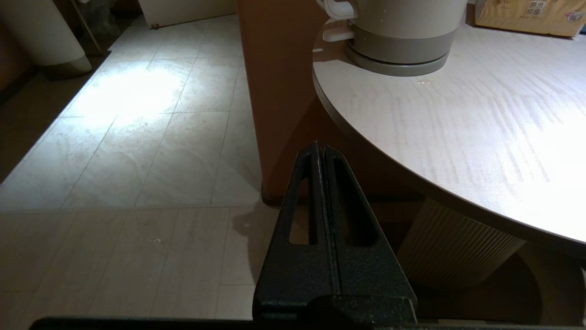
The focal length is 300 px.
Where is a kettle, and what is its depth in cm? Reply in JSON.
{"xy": [397, 35], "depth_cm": 34.2}
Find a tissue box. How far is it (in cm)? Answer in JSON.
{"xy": [554, 17], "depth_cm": 41.9}
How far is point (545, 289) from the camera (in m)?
0.89
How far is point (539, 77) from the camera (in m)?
0.37
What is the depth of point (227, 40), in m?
1.91
